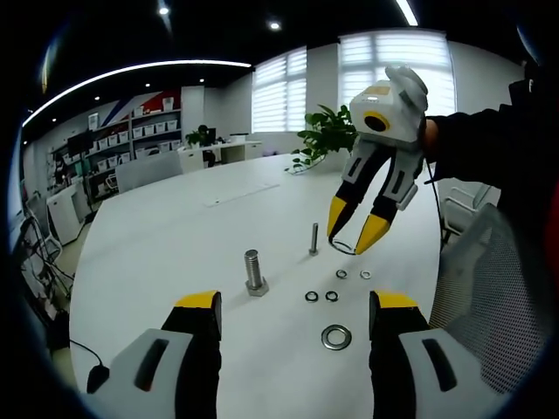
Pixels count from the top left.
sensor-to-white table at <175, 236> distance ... 36.7 cm
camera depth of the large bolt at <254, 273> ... 22.6 cm
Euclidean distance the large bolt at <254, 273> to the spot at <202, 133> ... 349.3 cm
